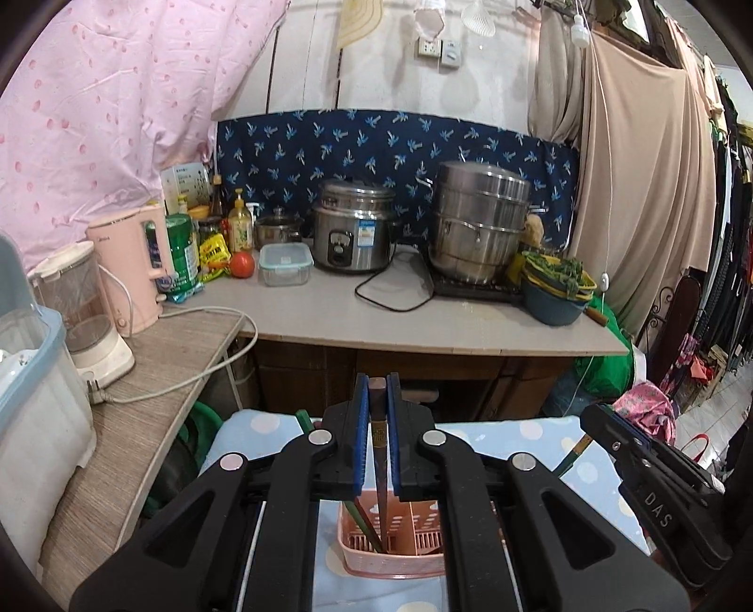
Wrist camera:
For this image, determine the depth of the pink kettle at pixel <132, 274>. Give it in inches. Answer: 16.6 inches.
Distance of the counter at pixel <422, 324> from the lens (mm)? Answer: 669 millimetres.
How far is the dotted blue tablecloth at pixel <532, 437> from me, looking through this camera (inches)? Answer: 16.5 inches.
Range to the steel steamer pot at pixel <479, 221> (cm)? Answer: 69.4 centimetres.
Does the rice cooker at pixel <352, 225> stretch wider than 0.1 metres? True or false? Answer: True.
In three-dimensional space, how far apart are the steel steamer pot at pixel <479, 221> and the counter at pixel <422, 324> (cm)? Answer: 30.6 centimetres.
